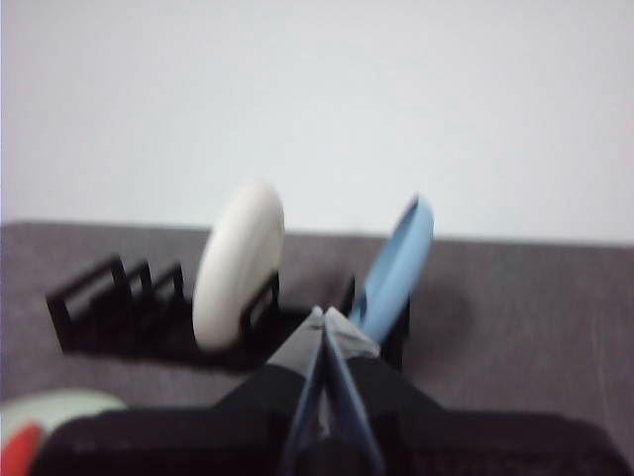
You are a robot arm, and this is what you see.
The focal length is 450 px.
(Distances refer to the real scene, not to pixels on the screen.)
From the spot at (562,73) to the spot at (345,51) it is 0.342 m.
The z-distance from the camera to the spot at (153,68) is 0.815 m.
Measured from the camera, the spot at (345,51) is 0.744 m away.
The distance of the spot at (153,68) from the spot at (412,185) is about 0.516 m.
